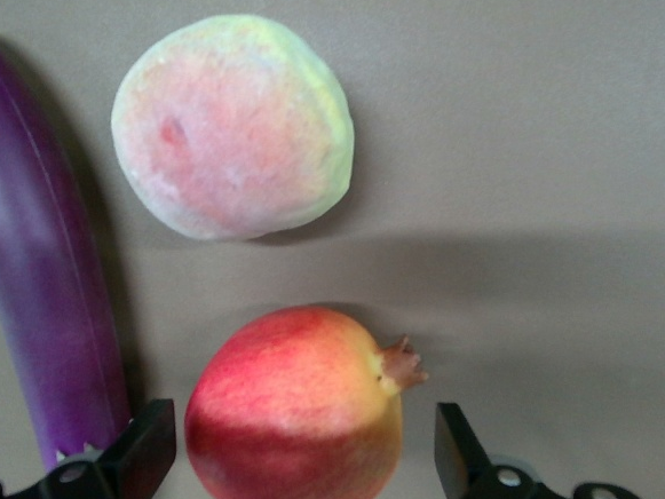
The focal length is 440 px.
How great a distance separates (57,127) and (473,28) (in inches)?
7.15

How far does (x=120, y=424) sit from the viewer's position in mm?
193

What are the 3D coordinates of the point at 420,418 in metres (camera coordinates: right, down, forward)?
(0.041, 0.079, 0.206)

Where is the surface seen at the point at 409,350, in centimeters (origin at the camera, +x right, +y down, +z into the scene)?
(2.8, 3.7, 16.1)

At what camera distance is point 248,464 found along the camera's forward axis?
0.135m

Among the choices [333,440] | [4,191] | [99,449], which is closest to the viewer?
[333,440]

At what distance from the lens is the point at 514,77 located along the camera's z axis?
17.8 cm

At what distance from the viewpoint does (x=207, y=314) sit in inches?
8.06

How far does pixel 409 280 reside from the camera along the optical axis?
19.5 cm

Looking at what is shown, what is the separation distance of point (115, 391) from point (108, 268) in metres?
0.055

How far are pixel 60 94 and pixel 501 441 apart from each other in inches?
9.95

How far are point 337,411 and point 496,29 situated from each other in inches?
6.20

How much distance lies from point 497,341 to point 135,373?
0.170 m

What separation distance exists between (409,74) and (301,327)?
0.111 metres

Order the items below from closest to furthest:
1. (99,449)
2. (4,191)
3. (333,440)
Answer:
(333,440), (4,191), (99,449)

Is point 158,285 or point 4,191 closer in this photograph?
point 4,191

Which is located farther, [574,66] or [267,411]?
[574,66]

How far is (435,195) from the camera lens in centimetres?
18.8

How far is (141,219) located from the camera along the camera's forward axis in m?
0.199

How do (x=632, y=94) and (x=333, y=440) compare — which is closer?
(x=333, y=440)

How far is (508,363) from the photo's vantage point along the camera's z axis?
19.8 centimetres

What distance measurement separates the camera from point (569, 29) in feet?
0.570

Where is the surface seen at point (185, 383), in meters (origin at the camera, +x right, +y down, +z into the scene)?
(-0.070, 0.064, 0.212)
